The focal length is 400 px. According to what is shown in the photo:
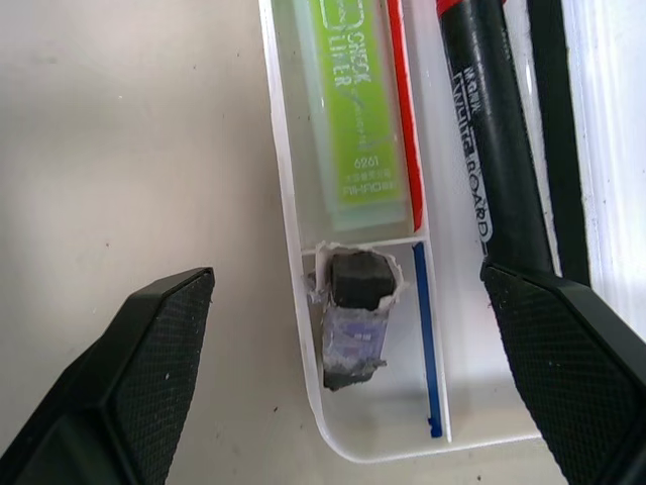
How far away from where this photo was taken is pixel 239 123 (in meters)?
0.129

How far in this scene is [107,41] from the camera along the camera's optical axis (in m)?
0.124

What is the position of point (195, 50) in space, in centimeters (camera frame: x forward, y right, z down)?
(12.7, -3.9, -6.2)

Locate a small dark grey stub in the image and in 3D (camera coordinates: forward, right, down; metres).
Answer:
(354,303), at (0.102, 0.009, 0.016)

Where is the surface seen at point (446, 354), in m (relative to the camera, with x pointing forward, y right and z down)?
(0.127, 0.041, 0.036)

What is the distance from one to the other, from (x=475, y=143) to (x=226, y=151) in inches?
3.02

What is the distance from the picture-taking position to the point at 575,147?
0.118 meters

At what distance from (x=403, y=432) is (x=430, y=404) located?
1.2 cm

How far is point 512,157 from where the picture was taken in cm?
11.3

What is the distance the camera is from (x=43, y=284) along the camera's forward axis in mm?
127

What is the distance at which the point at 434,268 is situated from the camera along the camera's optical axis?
0.126m

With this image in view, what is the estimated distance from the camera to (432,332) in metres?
0.120

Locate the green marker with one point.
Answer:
(352, 100)

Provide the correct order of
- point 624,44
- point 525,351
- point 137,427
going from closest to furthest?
1. point 137,427
2. point 525,351
3. point 624,44

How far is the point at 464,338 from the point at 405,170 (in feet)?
0.189

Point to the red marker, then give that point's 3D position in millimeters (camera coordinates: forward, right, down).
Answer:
(500, 152), at (114, 52, -26)

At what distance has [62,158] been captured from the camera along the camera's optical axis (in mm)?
125

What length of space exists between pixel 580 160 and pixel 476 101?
36 mm

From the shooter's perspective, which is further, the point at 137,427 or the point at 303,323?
the point at 303,323

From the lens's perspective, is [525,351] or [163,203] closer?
[525,351]
